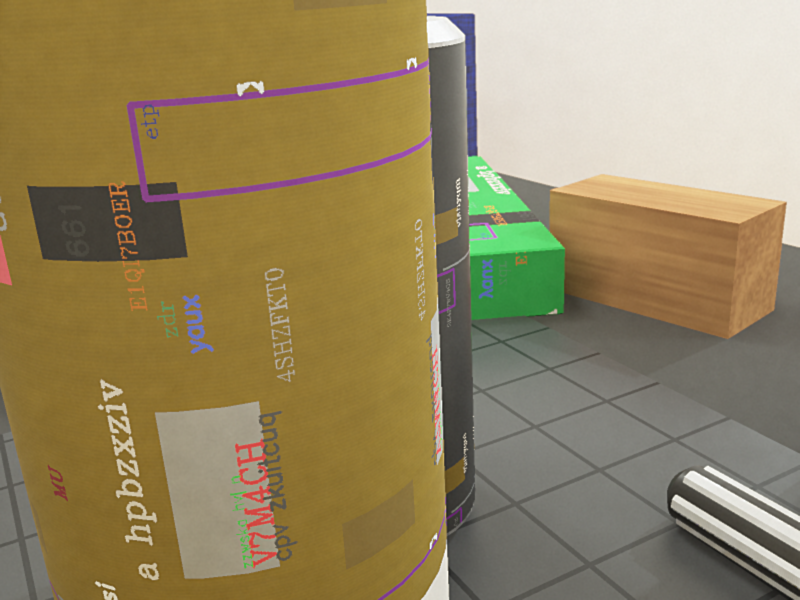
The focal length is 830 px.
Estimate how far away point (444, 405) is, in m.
0.206
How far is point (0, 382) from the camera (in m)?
0.130
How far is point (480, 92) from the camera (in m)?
2.700
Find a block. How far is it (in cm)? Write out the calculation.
Location: (670, 250)
Endpoints: (557, 240), (778, 273)
Span in pixels = sqrt((778 - 557)^2 + (273 - 240)^2) = 223 px
Real span: about 9.6 cm
Distance from the camera = focal length * real span / span in pixels = 830 * 9.6 / 223 = 35.7 cm
